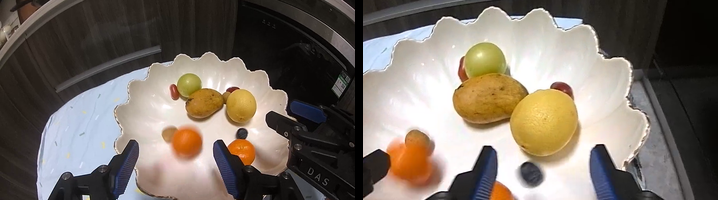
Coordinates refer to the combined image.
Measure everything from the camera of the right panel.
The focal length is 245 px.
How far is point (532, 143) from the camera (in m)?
0.191
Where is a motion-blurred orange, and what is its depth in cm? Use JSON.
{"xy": [410, 161], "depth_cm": 17.3}
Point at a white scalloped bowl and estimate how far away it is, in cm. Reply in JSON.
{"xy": [412, 67], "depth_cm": 26.9}
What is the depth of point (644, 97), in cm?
86.8
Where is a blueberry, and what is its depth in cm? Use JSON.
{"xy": [532, 174], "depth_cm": 20.0}
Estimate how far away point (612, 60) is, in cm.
21.6
